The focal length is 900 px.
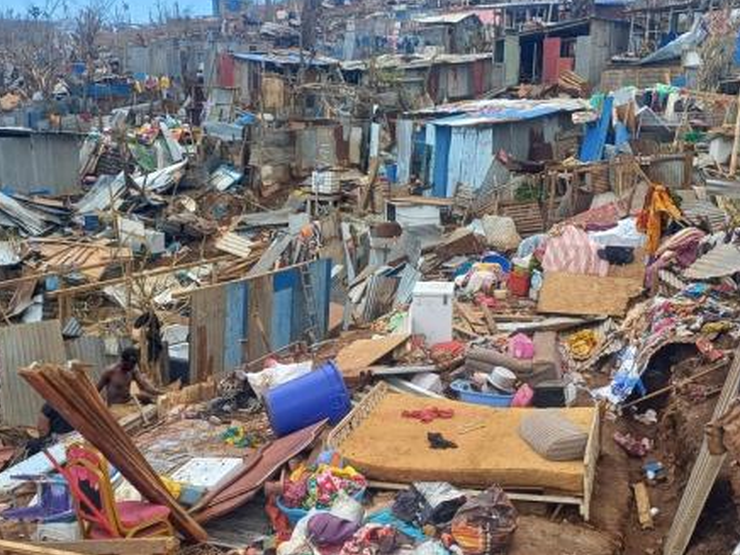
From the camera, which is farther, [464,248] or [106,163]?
[106,163]

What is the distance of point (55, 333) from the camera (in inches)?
421

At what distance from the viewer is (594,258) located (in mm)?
12883

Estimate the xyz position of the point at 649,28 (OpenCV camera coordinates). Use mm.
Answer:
(9621, -8597, 30876)

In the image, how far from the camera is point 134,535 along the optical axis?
6.19m

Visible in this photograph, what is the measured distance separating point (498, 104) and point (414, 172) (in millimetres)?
3015

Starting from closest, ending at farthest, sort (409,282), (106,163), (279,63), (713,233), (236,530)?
(236,530) → (713,233) → (409,282) → (106,163) → (279,63)

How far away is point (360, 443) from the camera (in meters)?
7.20

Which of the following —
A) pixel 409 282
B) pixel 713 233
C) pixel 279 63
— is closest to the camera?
pixel 713 233

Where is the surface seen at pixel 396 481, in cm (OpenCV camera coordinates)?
(20, 153, 676)

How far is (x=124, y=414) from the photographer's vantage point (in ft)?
31.6

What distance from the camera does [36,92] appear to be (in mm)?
38195

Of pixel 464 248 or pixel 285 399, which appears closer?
pixel 285 399

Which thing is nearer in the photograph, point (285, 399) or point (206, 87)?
point (285, 399)

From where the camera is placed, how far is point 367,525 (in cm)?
607

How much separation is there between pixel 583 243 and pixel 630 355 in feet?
12.0

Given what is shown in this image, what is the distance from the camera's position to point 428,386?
9.08 m

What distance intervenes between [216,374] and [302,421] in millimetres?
3437

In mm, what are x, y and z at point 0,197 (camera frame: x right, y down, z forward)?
(-8197, -1772, 20236)

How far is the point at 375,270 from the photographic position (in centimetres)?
1539

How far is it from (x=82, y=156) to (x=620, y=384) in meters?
19.9

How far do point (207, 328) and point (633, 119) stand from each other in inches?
503

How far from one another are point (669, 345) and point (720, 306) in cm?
96
